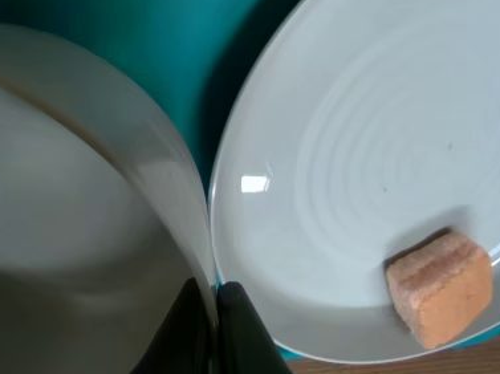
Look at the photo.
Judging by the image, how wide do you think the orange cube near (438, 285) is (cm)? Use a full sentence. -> The orange cube near (438, 285) has a width of 4.2 cm.
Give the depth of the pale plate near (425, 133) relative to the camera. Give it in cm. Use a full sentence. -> The estimated depth of the pale plate near (425, 133) from the camera is 16.3 cm.
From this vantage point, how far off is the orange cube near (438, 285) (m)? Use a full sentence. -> The range from the camera to the orange cube near (438, 285) is 0.170 m.
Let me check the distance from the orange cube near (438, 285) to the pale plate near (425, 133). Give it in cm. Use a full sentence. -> The orange cube near (438, 285) and the pale plate near (425, 133) sit about 6.2 cm from each other.
